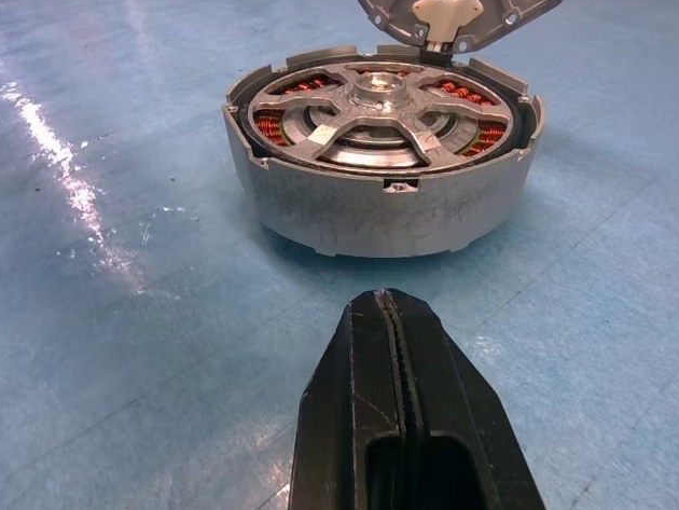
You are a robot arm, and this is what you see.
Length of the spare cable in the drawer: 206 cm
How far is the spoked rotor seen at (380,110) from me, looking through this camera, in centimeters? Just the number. 12.4
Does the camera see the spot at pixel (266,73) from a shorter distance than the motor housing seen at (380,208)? No
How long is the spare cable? 206 cm
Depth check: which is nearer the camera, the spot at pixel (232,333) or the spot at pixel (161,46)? spot at pixel (232,333)
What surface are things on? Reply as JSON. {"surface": "smooth, shiny floor or tabletop", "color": "blue"}
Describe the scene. A round grey metal housing sits on a blue surface, with a spoked metal piece and copper-coloured windings visible inside. Part of another grey piece with a cream-coloured fitting is at the top edge. A black gripper points toward the housing from the bottom of the view.
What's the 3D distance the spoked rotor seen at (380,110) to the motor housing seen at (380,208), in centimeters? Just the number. 4.0
